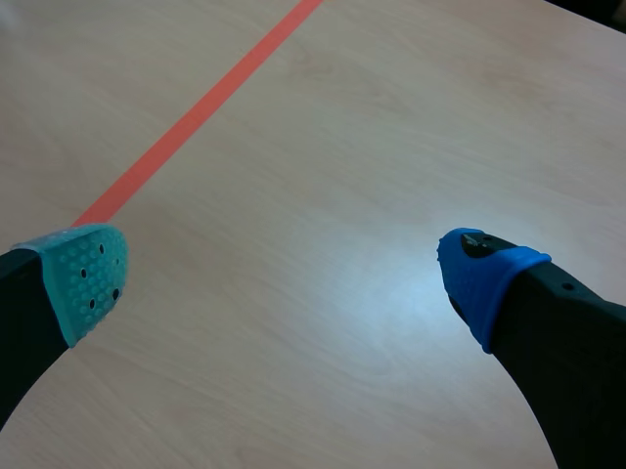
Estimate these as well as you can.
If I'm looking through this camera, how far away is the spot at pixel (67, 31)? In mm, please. approx. 380 mm
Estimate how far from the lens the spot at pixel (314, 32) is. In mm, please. approx. 422 mm
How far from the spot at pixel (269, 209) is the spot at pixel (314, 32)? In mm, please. approx. 231 mm
